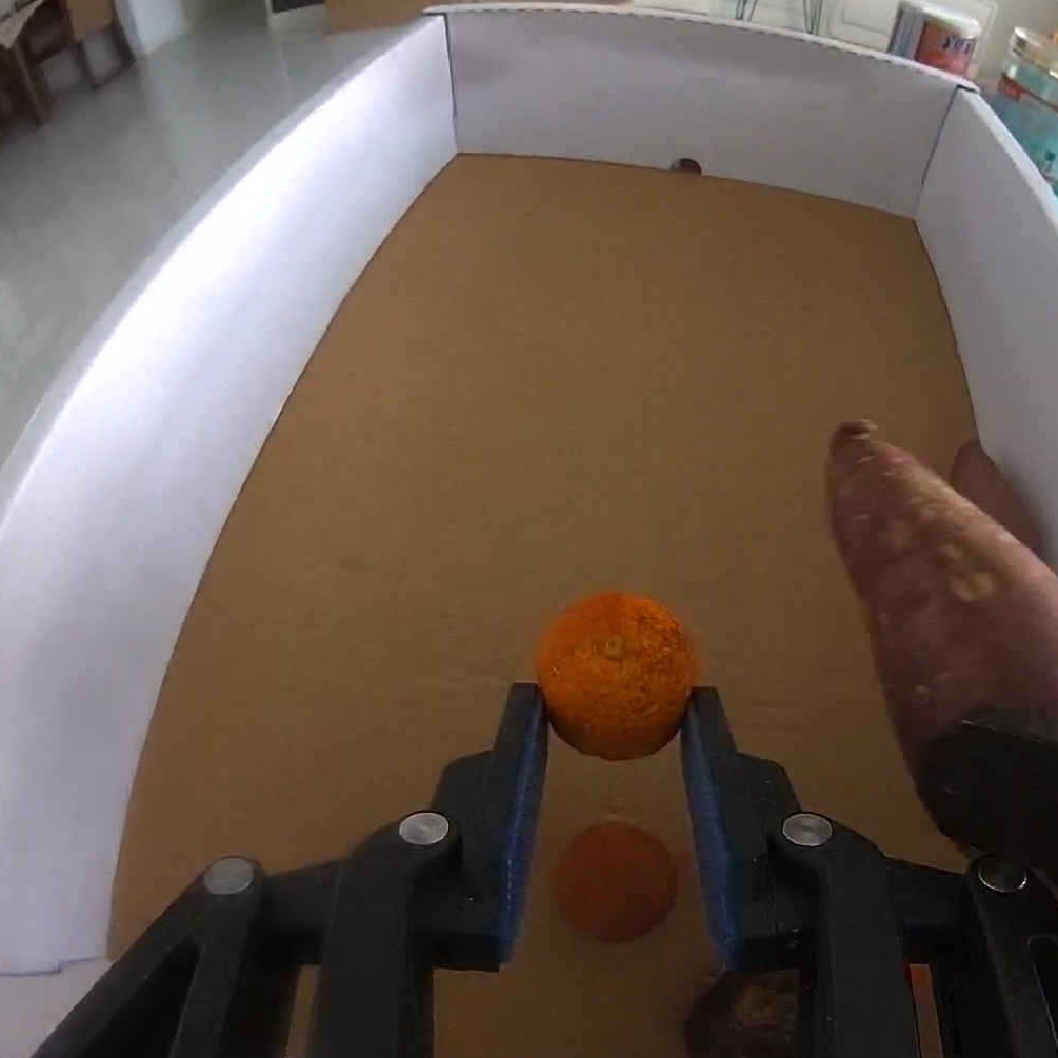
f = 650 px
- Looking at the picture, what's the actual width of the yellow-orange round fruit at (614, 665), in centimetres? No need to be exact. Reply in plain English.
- 3 cm or so.
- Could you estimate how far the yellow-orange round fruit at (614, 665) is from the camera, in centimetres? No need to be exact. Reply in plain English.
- That's 11 cm.
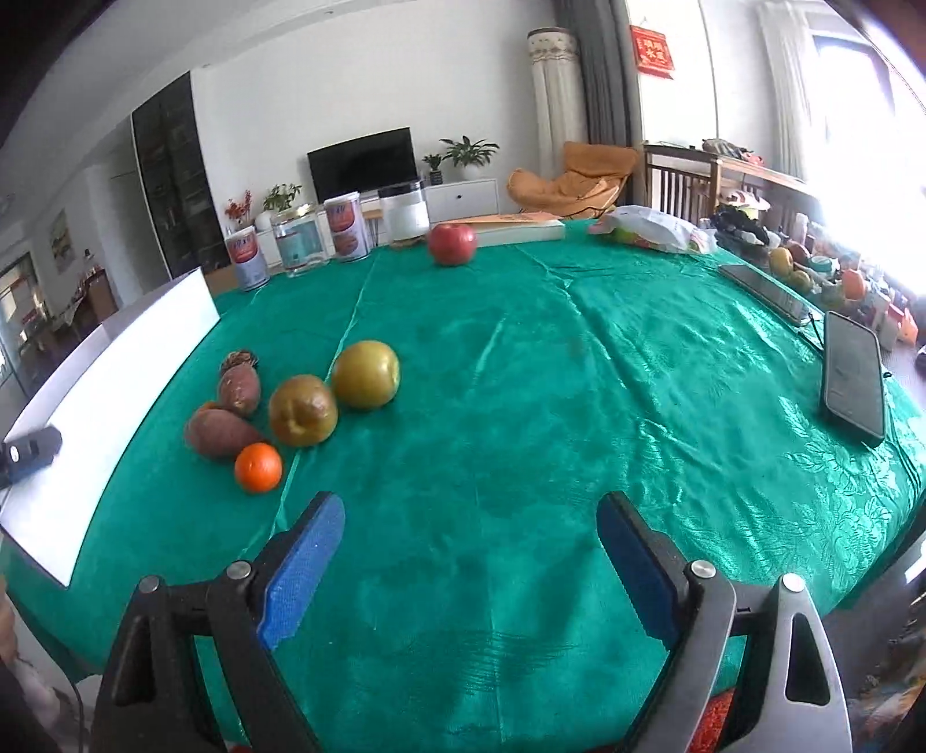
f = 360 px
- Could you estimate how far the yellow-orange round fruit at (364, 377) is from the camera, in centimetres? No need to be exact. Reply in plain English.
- That's 23 cm.
